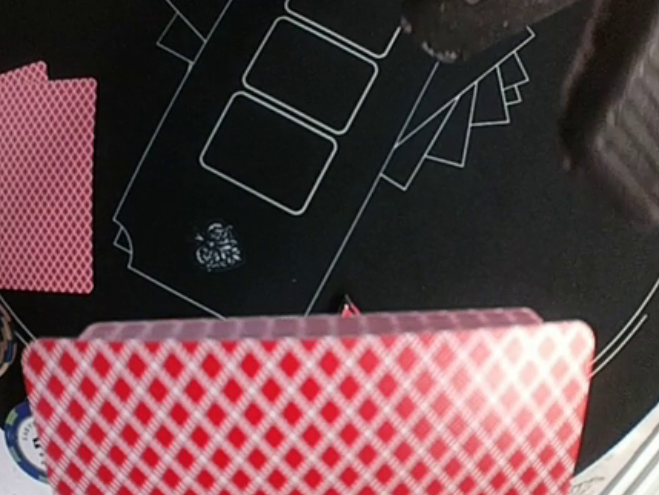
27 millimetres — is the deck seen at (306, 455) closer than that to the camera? nope
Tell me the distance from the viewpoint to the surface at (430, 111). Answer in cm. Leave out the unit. 20.2
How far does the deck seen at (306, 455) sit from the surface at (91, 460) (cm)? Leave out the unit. 2.4
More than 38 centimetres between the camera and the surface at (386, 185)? nope
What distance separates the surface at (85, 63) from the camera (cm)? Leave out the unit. 18.8
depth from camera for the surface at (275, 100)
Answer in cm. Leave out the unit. 19.7
